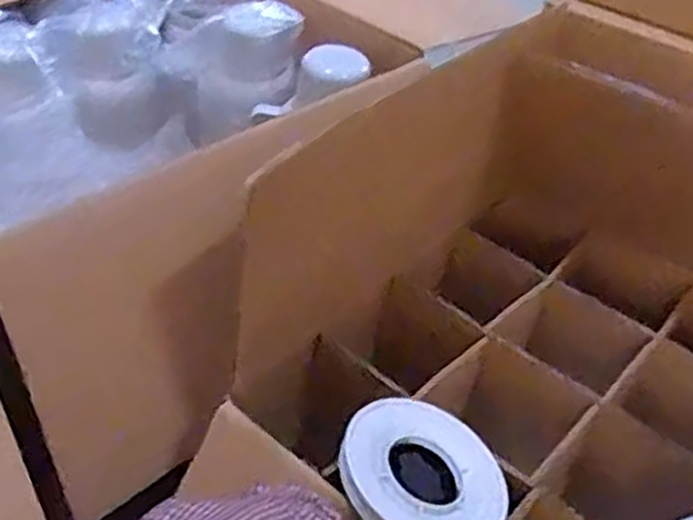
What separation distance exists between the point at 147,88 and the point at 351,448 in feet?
1.814

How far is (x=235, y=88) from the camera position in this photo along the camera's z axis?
0.942m

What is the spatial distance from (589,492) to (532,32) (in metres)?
0.411

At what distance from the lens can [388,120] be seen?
71.7 centimetres

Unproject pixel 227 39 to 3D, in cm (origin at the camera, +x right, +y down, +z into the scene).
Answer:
(-14.1, -26.2, 92.2)

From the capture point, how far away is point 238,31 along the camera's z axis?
91.5cm

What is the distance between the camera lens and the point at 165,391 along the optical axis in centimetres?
70.1

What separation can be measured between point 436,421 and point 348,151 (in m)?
0.244

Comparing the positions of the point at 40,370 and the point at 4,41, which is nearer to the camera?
the point at 40,370

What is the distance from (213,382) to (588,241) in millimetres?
428

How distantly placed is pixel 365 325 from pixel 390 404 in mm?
148

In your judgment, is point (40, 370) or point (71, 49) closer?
point (40, 370)

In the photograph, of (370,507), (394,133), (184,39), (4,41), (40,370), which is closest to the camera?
(370,507)

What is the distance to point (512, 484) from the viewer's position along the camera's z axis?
0.618m

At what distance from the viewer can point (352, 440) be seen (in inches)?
23.65

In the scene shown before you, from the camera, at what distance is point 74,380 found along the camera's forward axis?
25.98 inches

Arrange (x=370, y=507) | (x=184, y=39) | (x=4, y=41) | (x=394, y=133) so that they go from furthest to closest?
1. (x=184, y=39)
2. (x=4, y=41)
3. (x=394, y=133)
4. (x=370, y=507)

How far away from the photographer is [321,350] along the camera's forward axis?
74.0 cm

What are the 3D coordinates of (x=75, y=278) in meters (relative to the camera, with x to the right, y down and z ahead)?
(-0.220, 0.016, 0.629)

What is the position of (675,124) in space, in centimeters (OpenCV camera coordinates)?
(30.4, -12.7, 76.8)

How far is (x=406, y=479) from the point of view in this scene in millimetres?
599

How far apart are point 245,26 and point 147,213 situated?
1.184 ft

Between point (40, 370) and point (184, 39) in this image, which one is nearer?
point (40, 370)
